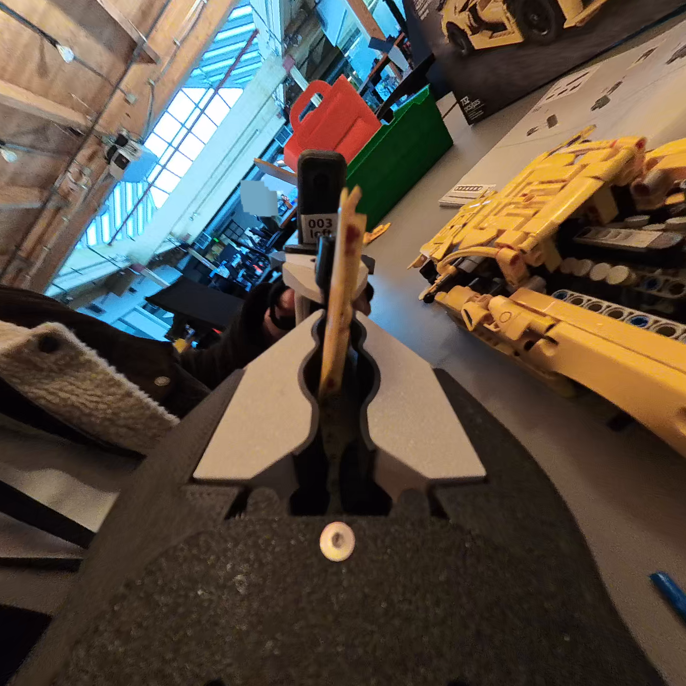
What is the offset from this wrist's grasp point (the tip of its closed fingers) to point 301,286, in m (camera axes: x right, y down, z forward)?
(-0.025, -0.020, 0.028)

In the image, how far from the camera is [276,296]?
0.284 meters

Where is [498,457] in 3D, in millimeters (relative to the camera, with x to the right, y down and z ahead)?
(36, 27, 68)

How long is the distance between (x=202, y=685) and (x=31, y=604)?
10.01 inches

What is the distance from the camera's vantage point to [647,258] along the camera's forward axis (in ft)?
0.378

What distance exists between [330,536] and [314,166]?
27.9 cm

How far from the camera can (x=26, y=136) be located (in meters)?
3.224

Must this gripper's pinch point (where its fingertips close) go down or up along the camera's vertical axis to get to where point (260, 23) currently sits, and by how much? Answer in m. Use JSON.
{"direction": "up", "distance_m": 5.379}

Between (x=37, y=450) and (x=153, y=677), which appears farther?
(x=37, y=450)

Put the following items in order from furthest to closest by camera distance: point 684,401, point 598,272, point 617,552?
1. point 598,272
2. point 617,552
3. point 684,401

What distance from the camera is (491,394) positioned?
0.572 ft

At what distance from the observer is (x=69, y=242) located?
13.946 feet

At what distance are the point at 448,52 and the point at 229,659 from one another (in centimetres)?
66.5

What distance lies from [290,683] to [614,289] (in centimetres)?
18.5

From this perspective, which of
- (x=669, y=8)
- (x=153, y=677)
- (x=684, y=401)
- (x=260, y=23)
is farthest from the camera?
(x=260, y=23)

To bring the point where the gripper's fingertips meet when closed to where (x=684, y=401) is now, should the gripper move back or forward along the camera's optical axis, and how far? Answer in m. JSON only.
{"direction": "back", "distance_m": 0.074}

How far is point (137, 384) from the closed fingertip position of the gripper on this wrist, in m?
0.256

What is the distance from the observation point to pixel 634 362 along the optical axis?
3.58 inches

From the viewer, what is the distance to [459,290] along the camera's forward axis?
0.623 ft

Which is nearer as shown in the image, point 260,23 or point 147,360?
point 147,360

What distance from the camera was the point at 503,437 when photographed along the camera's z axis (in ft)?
0.237

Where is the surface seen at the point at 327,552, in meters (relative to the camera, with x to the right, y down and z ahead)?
(-0.003, 0.036, 0.049)

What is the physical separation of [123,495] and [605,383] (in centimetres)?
14.1

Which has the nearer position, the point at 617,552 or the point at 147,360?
the point at 617,552

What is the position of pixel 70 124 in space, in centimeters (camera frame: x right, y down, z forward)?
(-309.9, -247.8, 326.9)

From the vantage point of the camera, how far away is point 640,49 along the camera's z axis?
272 millimetres
